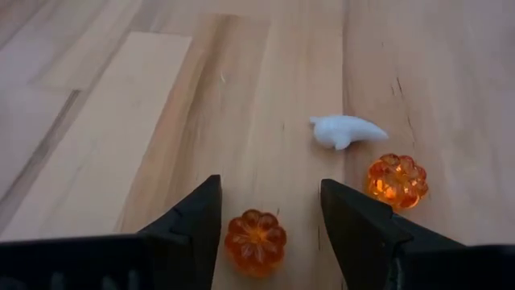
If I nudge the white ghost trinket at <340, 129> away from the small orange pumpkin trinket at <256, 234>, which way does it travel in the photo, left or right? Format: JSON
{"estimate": "right"}
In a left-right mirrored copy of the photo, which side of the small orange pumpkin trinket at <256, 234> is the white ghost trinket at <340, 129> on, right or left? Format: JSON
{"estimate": "left"}
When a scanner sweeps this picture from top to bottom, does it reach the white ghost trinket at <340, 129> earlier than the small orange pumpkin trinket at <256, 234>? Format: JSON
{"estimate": "yes"}
